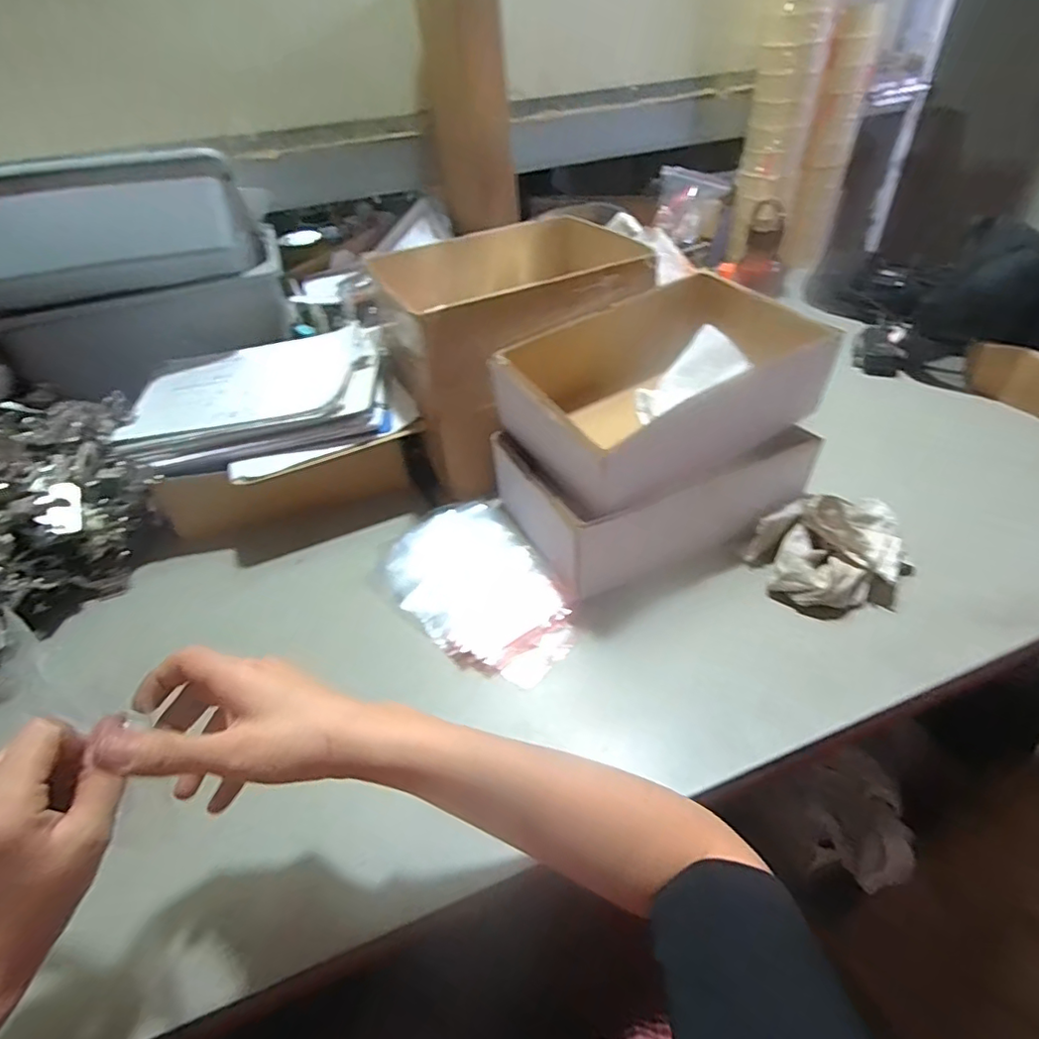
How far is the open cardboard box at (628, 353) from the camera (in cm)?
61.5
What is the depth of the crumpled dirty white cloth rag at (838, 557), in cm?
58.1
